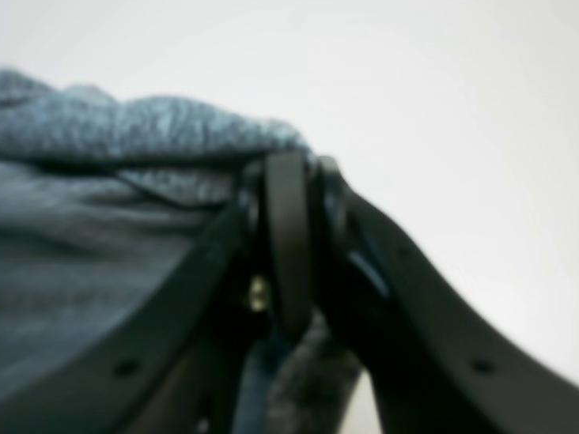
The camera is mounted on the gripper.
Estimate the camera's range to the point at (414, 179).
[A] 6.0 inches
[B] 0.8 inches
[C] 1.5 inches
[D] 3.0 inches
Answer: A
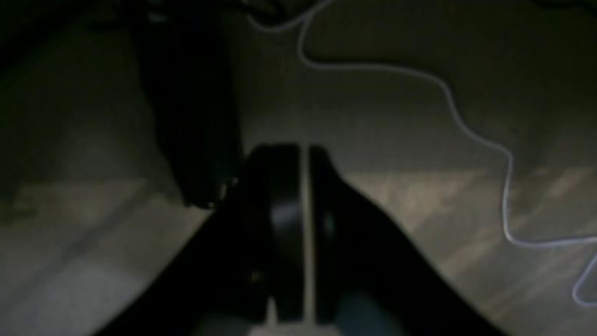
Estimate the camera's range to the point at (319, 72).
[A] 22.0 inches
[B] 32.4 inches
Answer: A
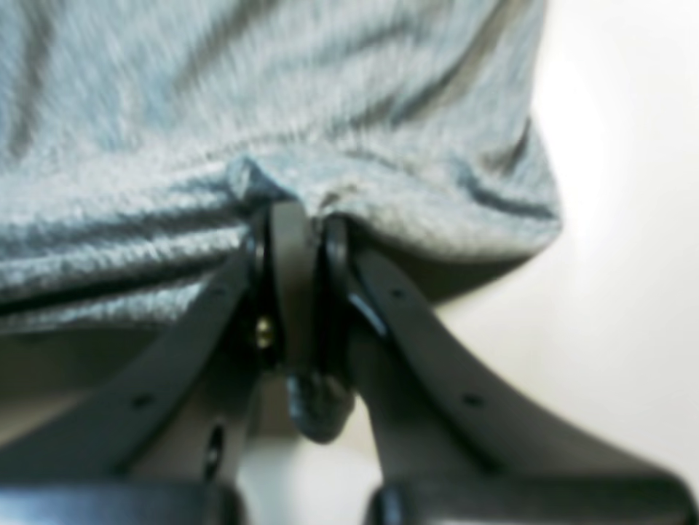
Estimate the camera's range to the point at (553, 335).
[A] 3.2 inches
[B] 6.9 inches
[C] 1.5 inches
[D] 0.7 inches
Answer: B
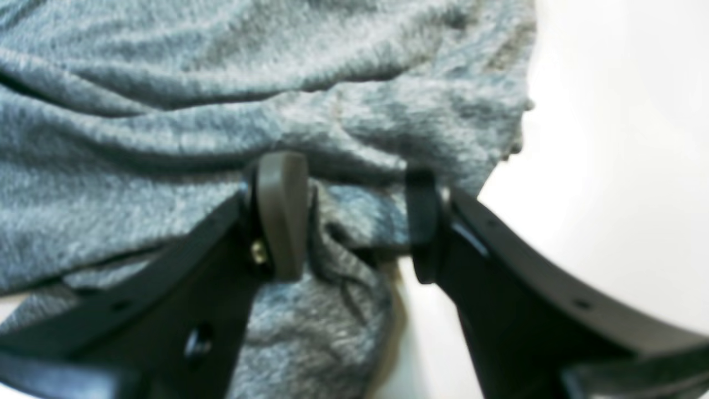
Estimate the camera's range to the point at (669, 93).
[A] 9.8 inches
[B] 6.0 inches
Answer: B
